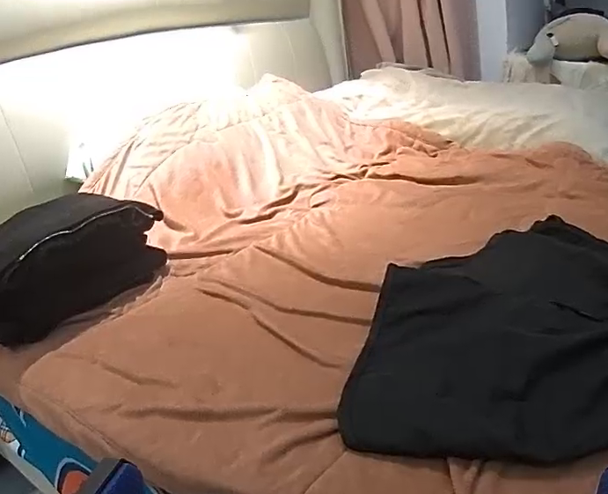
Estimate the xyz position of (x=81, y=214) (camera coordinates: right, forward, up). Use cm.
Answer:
(-25.8, 60.9, 4.2)

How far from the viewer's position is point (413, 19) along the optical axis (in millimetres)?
1606

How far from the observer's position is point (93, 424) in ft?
1.446

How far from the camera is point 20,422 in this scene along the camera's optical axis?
0.587 metres

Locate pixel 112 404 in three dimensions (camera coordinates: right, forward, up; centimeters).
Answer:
(-17.0, 45.1, -13.2)

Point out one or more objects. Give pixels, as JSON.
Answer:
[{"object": "orange bedspread", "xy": [236, 328]}]

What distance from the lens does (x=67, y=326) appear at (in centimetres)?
58.9

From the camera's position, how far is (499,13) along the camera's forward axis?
1.524 m

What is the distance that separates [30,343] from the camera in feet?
1.873

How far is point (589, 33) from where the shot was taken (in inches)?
51.34

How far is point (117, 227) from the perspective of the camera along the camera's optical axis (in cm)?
62.5
